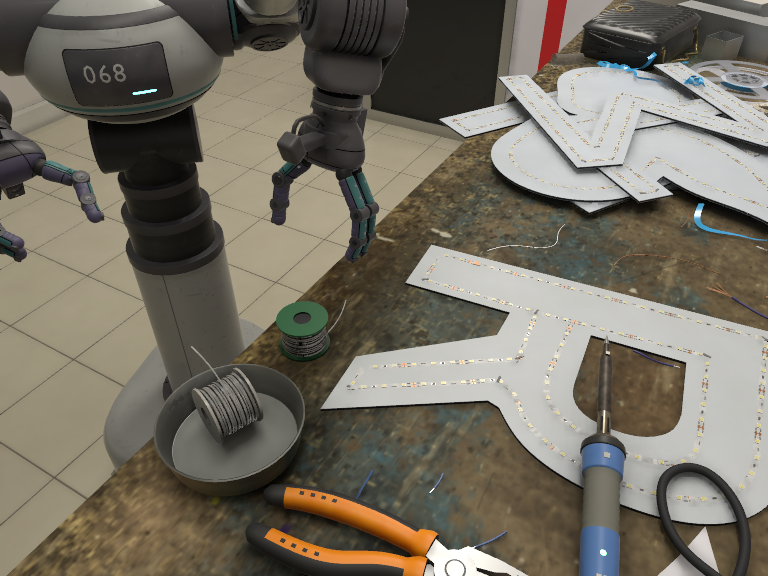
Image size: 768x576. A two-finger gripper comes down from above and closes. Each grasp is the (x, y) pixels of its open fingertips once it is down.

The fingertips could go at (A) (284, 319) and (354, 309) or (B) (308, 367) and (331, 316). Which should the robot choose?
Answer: B

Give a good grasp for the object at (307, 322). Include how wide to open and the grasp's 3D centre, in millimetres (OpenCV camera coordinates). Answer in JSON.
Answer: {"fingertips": [[267, 342], [340, 333]], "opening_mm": 66, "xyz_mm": [-72, 46, 565]}

